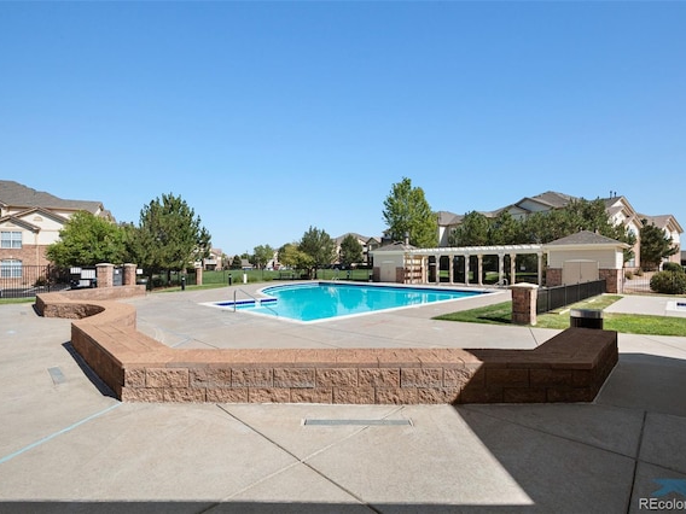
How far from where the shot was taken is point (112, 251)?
3027cm

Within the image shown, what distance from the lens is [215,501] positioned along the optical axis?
237 centimetres

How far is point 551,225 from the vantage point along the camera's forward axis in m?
34.6

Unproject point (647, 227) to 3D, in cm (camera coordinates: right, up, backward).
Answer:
(3343, 323, -4018)

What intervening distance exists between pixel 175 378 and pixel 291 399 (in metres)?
1.41

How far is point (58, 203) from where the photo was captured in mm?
38705

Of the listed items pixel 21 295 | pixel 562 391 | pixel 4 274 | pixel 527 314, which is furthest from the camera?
pixel 4 274

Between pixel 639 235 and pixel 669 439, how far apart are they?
48209mm

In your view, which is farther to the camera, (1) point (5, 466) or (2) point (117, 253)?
(2) point (117, 253)

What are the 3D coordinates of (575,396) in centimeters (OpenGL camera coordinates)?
(272, -164, -426)

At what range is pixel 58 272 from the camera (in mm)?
32534

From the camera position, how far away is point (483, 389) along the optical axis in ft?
13.7

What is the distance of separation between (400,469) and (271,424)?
145cm

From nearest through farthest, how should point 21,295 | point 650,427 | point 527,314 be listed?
point 650,427, point 527,314, point 21,295

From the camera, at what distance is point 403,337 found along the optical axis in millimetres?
8760

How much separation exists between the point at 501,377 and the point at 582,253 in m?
23.6

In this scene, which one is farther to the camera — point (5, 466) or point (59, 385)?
point (59, 385)

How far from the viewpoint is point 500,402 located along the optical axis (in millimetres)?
4203

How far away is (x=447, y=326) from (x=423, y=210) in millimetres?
35610

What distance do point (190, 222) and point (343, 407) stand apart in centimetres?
2691

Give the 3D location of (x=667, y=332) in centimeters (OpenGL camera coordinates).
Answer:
(820, -192, -928)

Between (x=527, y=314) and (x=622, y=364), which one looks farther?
(x=527, y=314)

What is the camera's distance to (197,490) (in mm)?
2499
